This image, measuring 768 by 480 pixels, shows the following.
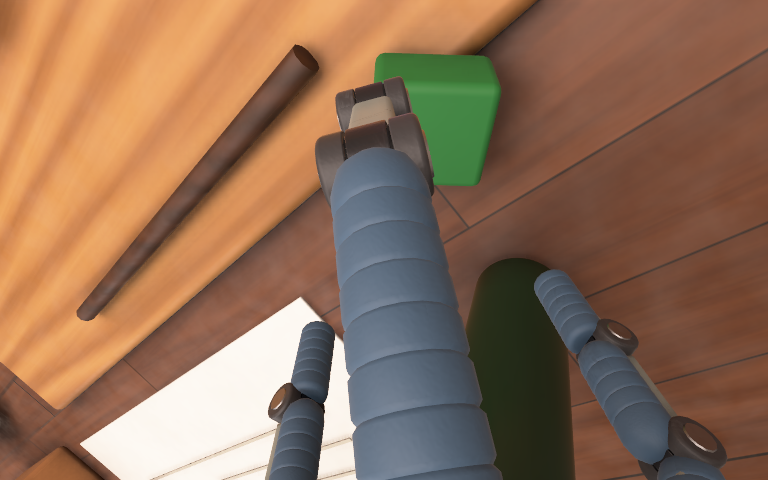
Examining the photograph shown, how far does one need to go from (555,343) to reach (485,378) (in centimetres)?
6.0

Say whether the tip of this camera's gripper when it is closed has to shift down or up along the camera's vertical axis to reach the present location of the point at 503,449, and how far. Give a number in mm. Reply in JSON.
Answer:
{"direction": "down", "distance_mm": 87}

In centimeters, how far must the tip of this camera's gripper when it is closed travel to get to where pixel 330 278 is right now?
24.8

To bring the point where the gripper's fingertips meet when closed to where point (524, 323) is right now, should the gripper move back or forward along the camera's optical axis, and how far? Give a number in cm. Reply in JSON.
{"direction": "forward", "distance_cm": 9.0}

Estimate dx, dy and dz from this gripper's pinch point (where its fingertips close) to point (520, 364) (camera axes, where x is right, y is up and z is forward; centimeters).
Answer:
(6.2, -6.2, 6.0)

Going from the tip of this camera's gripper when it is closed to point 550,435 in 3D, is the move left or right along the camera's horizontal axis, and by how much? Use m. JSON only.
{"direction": "right", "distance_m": 0.066}

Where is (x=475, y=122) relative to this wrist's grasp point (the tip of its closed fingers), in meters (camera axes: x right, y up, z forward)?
(0.039, 0.076, 0.070)

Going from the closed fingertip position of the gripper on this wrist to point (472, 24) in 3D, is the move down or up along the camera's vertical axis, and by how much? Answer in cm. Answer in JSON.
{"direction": "up", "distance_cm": 13.5}

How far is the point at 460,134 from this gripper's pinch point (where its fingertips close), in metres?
0.11

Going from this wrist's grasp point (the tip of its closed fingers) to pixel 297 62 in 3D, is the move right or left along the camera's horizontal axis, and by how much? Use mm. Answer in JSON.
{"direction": "left", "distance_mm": 70}

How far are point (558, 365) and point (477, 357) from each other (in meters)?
0.05

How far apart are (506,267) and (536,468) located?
0.533 ft

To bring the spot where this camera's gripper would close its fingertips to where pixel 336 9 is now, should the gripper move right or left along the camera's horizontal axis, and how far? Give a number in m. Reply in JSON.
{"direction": "left", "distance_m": 0.044}

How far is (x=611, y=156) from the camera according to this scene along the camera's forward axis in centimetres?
28.1

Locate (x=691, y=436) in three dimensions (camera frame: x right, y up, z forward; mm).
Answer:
(84, -53, 115)

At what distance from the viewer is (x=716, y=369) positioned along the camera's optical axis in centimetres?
32.9

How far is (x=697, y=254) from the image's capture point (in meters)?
0.29

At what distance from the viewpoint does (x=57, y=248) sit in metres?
0.49

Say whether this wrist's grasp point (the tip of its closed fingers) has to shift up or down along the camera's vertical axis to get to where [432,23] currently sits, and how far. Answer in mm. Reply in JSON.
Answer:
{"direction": "up", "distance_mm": 139}

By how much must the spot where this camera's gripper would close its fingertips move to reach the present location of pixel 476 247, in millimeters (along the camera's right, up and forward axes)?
(61, 2, 170)
